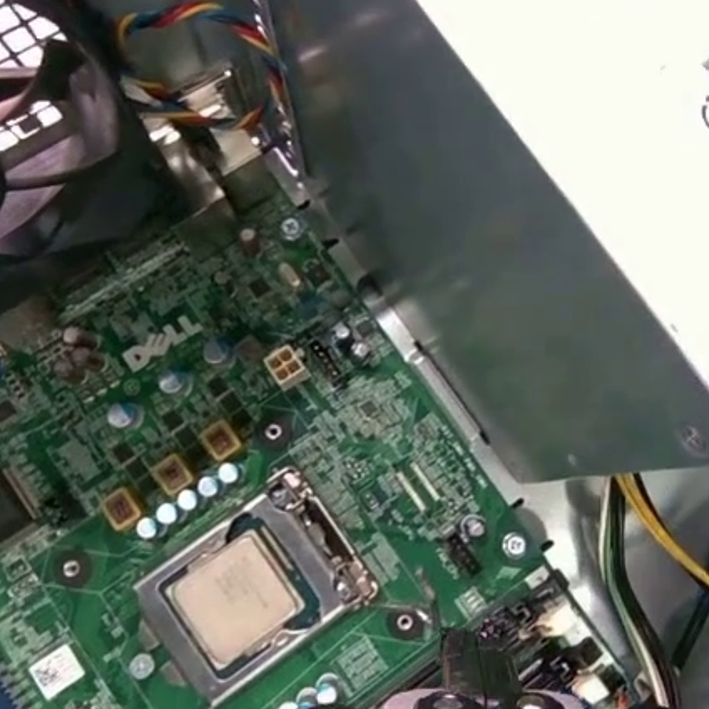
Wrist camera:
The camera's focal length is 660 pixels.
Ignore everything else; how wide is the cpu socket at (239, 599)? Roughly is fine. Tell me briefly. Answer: roughly 2 in
